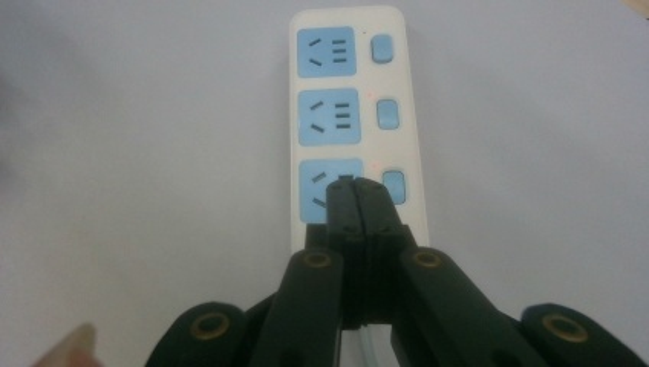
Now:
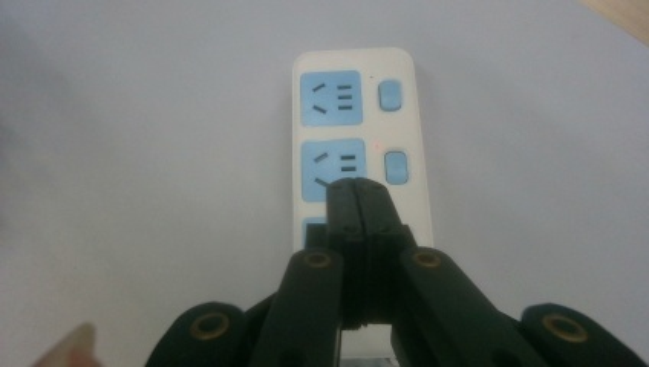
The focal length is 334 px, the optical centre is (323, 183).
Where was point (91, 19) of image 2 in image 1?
out of view
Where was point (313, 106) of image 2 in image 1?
[309, 59]
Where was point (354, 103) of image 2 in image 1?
[348, 56]
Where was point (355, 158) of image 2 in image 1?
[349, 106]
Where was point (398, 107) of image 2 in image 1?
[390, 59]
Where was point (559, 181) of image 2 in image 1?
[542, 133]
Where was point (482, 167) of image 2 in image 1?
[470, 120]
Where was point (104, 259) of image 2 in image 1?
[110, 209]
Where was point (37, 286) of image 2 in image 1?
[45, 235]
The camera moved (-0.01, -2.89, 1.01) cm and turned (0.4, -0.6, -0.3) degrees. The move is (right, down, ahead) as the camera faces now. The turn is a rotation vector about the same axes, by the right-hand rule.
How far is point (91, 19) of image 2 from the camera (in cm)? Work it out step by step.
Match in image 1: out of view, so can't triangulate
Estimated depth ~ 24.2 cm
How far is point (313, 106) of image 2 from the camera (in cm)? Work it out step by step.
Match in image 1: (309, 59)
Lens distortion: small
Corrected for the turn = (309, 59) rotated by (-0.4, 0.6, 0.3) degrees = (313, 62)
Disparity in y = 62 - 106 = -44 px
Pixels from centre = 62 - 183 = -121 px
Depth = (focal length * move down - pixels from centre * move ahead) / disparity = (334 * (-2.89) - (-121) * 1.01) / (-44) = (-965.26 - (-122.21)) / (-44) = -843.05 / (-44) = 19.2 cm
